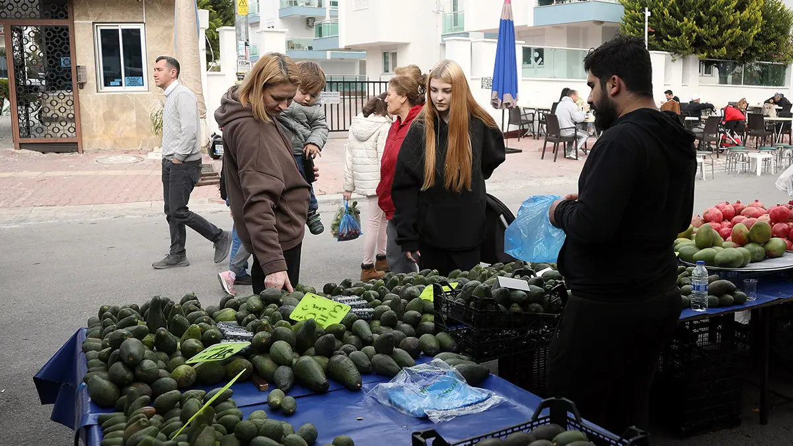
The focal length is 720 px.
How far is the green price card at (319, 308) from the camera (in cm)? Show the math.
Edges: (289, 316), (350, 307)
Real span ≈ 29.1 cm
Span in pixels = √((350 − 289)² + (316 − 307)²) = 62 px
Depth = focal length × real span ÷ span in pixels = 720 × 29.1 ÷ 62 = 337.9 cm
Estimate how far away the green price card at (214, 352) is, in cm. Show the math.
Edges: (185, 361), (248, 346)
Real span ≈ 26.3 cm
Span in pixels = √((248 − 185)² + (361 − 346)²) = 65 px
Depth = focal length × real span ÷ span in pixels = 720 × 26.3 ÷ 65 = 291.3 cm
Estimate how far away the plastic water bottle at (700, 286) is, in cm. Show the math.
Edges: (700, 260), (698, 311)
Real span ≈ 26.9 cm
Span in pixels = √((700 − 698)² + (311 − 260)²) = 51 px
Depth = focal length × real span ÷ span in pixels = 720 × 26.9 ÷ 51 = 379.8 cm
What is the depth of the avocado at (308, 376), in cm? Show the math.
Edges: (295, 359), (327, 390)
Real span ≈ 17.8 cm
Span in pixels = √((327 − 295)² + (390 − 359)²) = 45 px
Depth = focal length × real span ÷ span in pixels = 720 × 17.8 ÷ 45 = 284.8 cm
